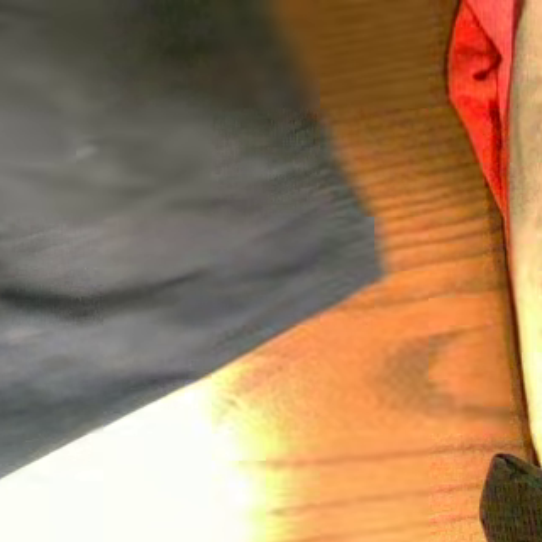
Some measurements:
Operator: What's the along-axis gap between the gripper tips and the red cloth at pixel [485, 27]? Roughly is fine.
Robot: 15 centimetres.
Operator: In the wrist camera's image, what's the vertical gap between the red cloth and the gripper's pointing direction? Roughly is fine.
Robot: 8 centimetres up.
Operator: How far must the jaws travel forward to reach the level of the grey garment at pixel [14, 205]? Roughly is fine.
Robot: 14 centimetres.
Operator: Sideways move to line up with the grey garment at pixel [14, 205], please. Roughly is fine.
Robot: 8 centimetres to the left.
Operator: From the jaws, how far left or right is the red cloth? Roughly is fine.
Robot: 10 centimetres to the right.
